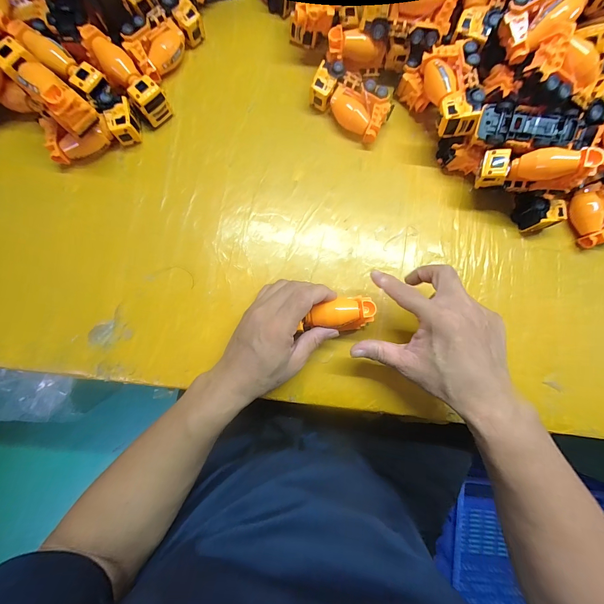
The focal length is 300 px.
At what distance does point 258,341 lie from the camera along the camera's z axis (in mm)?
293

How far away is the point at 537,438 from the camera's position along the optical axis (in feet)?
0.851

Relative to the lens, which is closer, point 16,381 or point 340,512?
point 340,512

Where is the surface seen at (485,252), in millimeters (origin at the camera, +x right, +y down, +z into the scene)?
(236, -63, 388)

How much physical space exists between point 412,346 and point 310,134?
0.303 meters

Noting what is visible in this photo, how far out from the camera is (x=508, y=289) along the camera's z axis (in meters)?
0.383

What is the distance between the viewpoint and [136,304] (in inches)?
14.22

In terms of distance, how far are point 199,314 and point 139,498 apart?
0.192 meters

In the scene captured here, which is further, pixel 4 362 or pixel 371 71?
pixel 371 71

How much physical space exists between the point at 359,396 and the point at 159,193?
35.4 cm

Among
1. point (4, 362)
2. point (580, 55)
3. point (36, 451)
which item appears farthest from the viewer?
point (36, 451)

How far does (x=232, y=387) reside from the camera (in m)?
0.301

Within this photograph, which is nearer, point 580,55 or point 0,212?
point 580,55

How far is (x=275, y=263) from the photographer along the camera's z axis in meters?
0.377

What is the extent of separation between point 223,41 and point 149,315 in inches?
15.20

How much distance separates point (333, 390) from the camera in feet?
1.172

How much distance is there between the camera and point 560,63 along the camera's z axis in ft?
0.961

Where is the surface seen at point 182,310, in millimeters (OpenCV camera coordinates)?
(-144, 10, 366)

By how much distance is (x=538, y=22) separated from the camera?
12.42 inches

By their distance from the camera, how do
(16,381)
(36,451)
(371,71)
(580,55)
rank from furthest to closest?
(36,451), (16,381), (371,71), (580,55)

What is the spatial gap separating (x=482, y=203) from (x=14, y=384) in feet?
3.328

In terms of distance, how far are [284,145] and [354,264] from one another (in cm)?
18.3

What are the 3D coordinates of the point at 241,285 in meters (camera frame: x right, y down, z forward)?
(-0.074, -0.021, 0.372)
